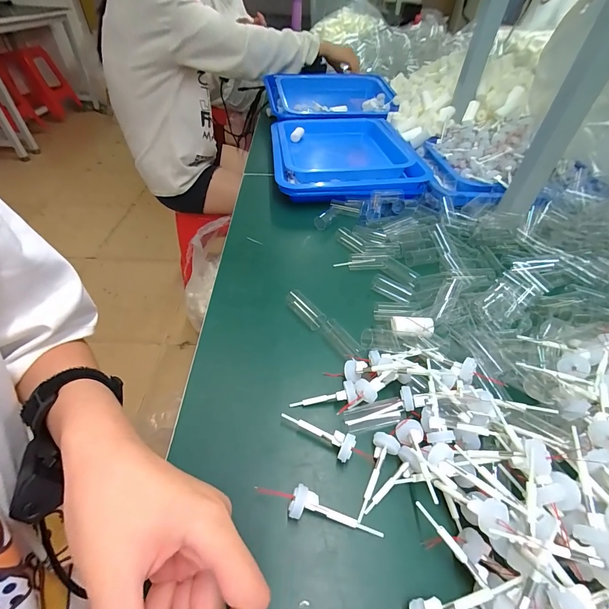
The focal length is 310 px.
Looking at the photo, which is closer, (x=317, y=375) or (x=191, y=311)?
(x=317, y=375)

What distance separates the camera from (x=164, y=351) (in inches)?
48.28

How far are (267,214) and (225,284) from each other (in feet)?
0.61

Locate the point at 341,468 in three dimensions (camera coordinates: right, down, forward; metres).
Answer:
(0.029, 0.129, 0.247)

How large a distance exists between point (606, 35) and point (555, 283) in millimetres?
274

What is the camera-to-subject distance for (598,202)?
0.46 metres

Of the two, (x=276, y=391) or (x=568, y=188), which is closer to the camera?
(x=276, y=391)

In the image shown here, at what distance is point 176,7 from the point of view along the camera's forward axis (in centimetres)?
66.8

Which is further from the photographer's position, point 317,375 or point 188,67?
point 188,67

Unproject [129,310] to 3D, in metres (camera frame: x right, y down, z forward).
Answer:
(-0.768, 0.028, 1.375)

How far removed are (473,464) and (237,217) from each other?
0.44 m

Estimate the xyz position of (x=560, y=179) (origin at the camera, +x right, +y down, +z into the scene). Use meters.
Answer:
(0.415, -0.202, 0.506)

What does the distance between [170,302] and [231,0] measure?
1.41 m

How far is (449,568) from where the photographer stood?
201 mm

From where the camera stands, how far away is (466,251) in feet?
1.47

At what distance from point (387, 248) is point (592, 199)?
327 millimetres

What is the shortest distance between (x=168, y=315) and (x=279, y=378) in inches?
44.72

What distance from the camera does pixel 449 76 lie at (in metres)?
0.72

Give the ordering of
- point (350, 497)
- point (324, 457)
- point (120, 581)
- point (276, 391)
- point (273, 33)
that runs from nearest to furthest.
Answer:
point (120, 581) → point (350, 497) → point (324, 457) → point (276, 391) → point (273, 33)

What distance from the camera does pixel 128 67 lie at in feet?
2.61

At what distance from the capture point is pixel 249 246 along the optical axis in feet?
1.48

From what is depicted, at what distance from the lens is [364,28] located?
5.766 ft

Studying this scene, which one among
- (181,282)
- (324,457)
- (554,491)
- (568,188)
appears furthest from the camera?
(181,282)
